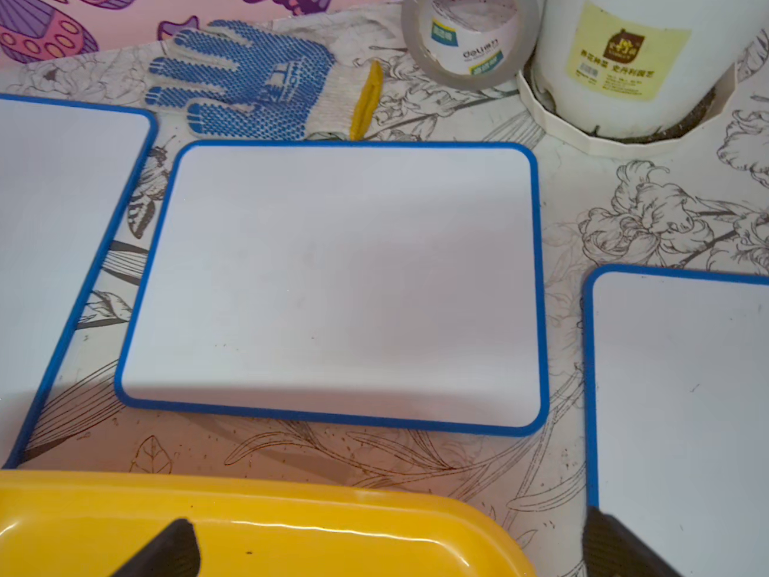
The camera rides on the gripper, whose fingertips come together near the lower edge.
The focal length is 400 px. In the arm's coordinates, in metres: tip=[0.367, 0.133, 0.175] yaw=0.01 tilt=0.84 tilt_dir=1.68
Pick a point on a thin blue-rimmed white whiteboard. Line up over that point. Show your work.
Thin blue-rimmed white whiteboard: at (339, 296)
Spot straight below the gripper: (416, 513)
Offset right in the image ≈ -0.059 m
Offset up in the image ≈ 0.132 m
Image right, in the arm's axes = (cos(yaw), sin(yaw)) = (cos(0.01), sin(0.01)) = (1.000, 0.010)
Image up, in the arm's axes = (-sin(yaw), cos(yaw)) = (-0.010, 1.000)
Move = offset right × image right + offset up × image up = -0.059 × (1.000, 0.010) + 0.132 × (-0.010, 1.000) = (-0.060, 0.131) m
Target = tip + move = (0.367, 0.133) + (-0.060, 0.131) = (0.307, 0.264) m
Distance to move = √((-0.060)² + 0.131²) = 0.144 m
Lined up before the move (within 0.02 m)? 0.144 ≥ 0.02, so no
